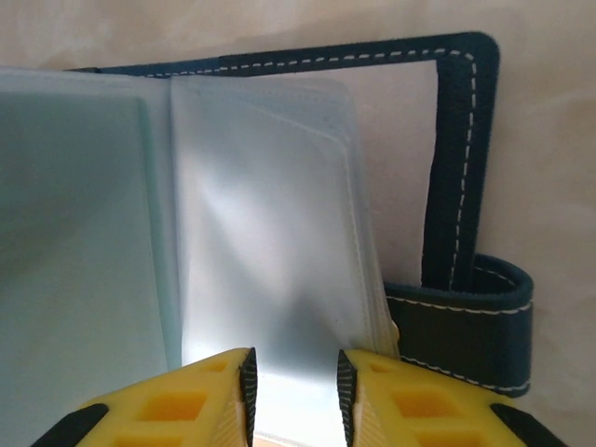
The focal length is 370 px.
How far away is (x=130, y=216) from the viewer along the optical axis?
99 millimetres

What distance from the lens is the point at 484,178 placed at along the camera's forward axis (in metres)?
0.069

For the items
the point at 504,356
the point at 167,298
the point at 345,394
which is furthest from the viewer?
the point at 167,298

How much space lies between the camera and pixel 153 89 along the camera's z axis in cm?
9.2

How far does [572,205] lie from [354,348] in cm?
5.4

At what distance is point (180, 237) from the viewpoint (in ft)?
0.331

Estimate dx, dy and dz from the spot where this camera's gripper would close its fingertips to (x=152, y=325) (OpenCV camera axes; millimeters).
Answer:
(-45, -5, 18)

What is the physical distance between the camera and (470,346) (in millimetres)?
67

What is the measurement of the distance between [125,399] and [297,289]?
41mm

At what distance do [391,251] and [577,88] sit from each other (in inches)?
1.73

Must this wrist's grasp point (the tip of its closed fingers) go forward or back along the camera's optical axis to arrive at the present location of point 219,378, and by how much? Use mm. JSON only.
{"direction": "back", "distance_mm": 20}

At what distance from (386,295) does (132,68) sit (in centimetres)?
9.4

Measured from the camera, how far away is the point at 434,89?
0.069 m

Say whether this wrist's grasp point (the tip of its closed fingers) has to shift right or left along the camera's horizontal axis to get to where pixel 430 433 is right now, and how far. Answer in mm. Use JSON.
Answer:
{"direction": "right", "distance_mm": 20}

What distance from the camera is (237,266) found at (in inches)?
3.65

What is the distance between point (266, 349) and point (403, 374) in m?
0.038

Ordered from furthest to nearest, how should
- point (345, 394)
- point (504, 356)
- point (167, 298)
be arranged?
1. point (167, 298)
2. point (345, 394)
3. point (504, 356)

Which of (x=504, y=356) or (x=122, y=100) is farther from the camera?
(x=122, y=100)

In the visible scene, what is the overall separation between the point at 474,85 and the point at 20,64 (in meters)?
0.149

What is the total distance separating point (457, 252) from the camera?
0.073m

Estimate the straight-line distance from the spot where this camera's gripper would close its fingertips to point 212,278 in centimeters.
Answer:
3.2

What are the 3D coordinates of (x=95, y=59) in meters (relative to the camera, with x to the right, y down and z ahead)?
(-0.062, -0.052, 0.112)

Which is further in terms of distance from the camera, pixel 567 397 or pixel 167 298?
pixel 167 298

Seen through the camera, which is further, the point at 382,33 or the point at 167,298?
the point at 167,298

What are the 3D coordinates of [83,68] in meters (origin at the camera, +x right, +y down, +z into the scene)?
(-0.068, -0.050, 0.114)

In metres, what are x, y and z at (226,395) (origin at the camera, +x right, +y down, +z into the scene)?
(-0.013, 0.031, 0.067)

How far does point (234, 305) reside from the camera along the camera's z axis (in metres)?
0.098
